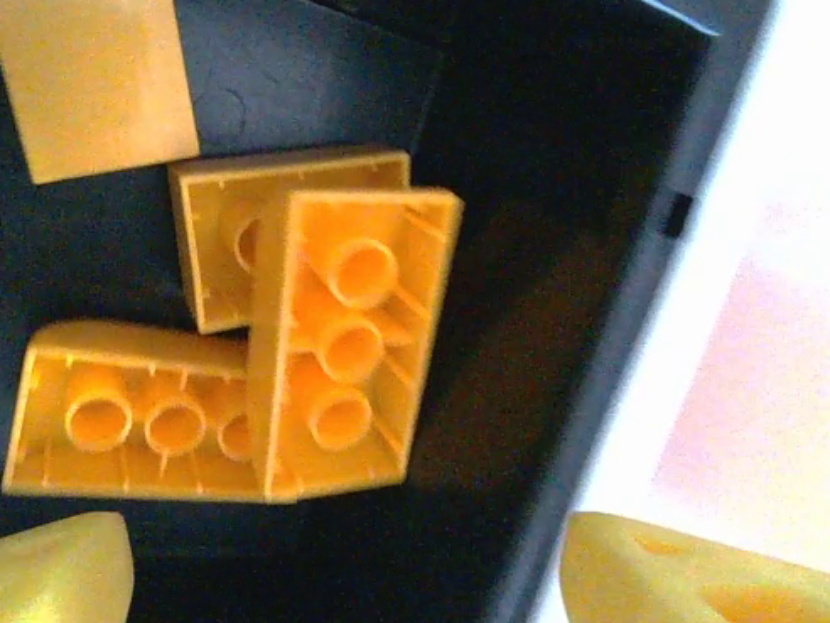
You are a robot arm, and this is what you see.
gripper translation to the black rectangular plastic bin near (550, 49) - 39 millimeters right / 59 millimeters up / 65 millimeters forward
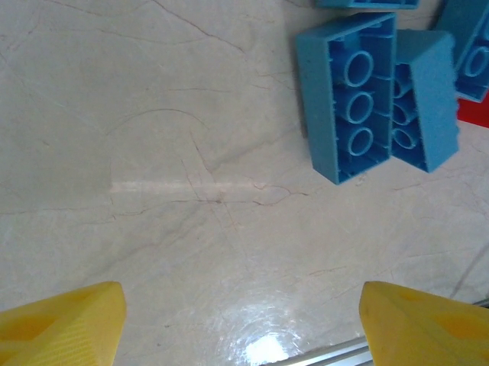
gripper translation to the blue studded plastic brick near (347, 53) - 39 millimeters right / 67 millimeters up / 51 millimeters forward
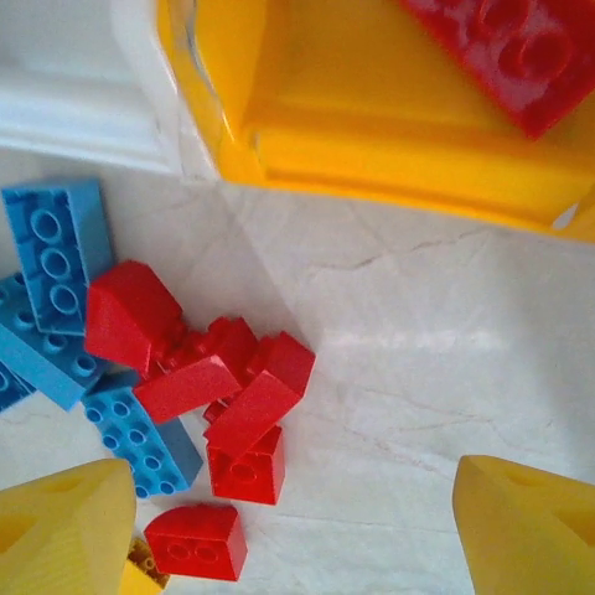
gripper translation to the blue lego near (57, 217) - 90 millimeters left / 18 millimeters up / 115 millimeters forward
